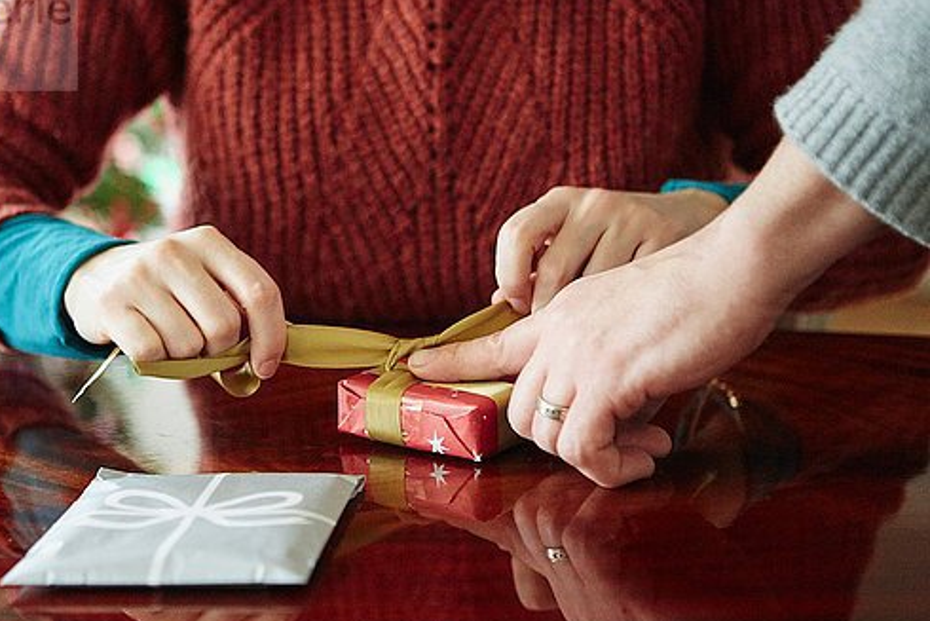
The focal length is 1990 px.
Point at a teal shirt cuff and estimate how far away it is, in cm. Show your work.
Pixel: (37, 283)
Opposite edges: (33, 215), (40, 354)
Apparent size = √((40 − 33)² + (354 − 215)²) = 139 px
Real size ≈ 7.3 cm
Depth = focal length × real size ÷ apparent size = 1990 × 7.3 ÷ 139 = 104.5 cm
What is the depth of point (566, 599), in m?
0.728
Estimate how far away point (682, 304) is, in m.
0.827
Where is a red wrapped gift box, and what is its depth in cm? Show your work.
Pixel: (437, 416)
Opposite edges: (338, 403), (509, 426)
Apparent size = √((509 − 338)² + (426 − 403)²) = 173 px
Real size ≈ 7.6 cm
Depth = focal length × real size ÷ apparent size = 1990 × 7.6 ÷ 173 = 87.4 cm
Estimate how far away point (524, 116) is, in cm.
121.1
